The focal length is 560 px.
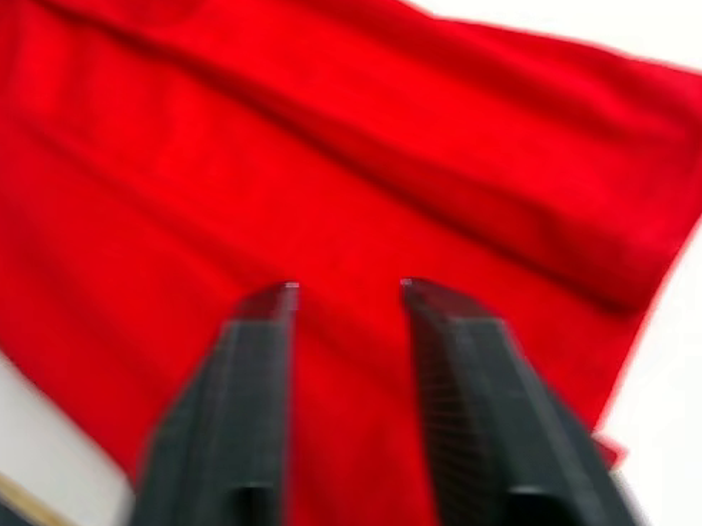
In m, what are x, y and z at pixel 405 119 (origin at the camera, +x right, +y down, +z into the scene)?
(0.018, -0.047, 0.185)

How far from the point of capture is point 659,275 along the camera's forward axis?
0.15 meters

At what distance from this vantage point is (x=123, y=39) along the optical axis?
0.731ft

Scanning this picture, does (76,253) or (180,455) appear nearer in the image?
(180,455)

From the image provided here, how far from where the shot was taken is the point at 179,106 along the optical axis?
0.21m

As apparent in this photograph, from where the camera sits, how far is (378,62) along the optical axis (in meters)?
0.20

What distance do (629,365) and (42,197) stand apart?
0.19 metres

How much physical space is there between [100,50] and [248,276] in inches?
4.99

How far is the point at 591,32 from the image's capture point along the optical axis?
194 mm

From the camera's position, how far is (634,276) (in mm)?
150

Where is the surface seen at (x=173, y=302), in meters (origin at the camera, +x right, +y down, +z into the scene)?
(-0.054, 0.012, 0.168)

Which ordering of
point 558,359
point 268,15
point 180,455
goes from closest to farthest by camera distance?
1. point 180,455
2. point 558,359
3. point 268,15

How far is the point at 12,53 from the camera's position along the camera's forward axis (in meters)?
0.22

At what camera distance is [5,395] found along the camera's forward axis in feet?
0.56

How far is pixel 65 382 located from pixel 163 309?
0.125 feet

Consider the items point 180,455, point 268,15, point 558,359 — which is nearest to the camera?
point 180,455

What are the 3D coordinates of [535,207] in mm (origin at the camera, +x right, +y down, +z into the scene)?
(52, -16, 162)

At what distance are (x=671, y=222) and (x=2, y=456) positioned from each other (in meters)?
0.20

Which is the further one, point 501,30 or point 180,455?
point 501,30

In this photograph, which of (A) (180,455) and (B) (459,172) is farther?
(B) (459,172)

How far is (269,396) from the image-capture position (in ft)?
0.21

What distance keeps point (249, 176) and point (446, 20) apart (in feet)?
0.29

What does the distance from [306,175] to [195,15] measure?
0.295 feet
